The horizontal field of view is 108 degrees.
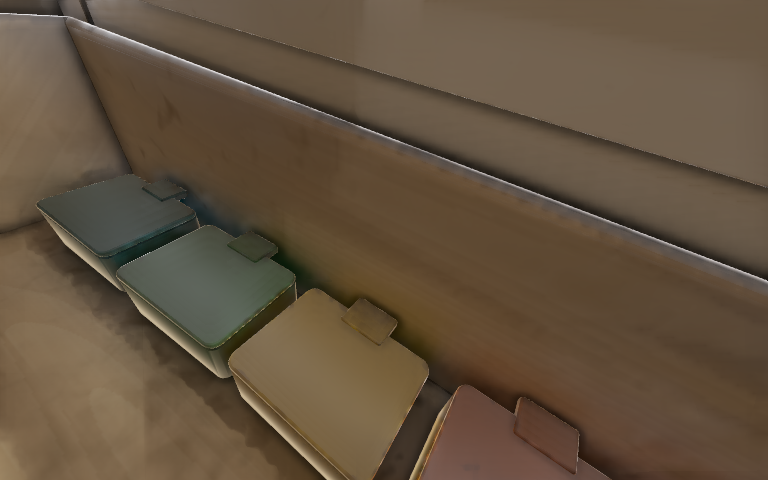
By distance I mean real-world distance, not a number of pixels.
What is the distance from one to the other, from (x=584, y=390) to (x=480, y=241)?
106 millimetres

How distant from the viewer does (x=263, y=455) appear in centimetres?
18.3

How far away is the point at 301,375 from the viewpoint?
0.577ft

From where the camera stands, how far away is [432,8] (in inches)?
4.69

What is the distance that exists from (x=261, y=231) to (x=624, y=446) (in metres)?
0.299

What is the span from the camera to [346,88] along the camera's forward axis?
163 millimetres

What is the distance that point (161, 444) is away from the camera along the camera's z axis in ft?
0.590

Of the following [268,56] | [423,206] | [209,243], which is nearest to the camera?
[423,206]

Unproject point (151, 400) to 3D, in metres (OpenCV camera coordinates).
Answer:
(-0.161, 0.111, 0.197)

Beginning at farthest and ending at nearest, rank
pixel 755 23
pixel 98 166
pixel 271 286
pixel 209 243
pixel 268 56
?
1. pixel 98 166
2. pixel 209 243
3. pixel 271 286
4. pixel 268 56
5. pixel 755 23

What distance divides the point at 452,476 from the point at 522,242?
0.127 m

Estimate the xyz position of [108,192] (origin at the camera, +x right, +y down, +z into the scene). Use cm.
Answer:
(-27.0, -4.7, 27.8)

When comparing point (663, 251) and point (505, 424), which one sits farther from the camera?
point (505, 424)

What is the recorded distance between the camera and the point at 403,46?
0.132 m

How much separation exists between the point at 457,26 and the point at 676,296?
141 millimetres

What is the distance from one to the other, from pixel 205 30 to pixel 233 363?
0.225m

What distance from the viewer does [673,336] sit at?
0.122 metres

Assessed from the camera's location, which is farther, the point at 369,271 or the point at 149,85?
the point at 149,85

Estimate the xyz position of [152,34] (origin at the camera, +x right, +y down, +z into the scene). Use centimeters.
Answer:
(-18.6, -16.6, 22.8)

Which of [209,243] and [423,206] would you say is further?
[209,243]

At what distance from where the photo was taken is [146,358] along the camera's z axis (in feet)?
0.711

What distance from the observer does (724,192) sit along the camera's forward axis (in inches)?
4.09

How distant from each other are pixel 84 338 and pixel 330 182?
0.760ft
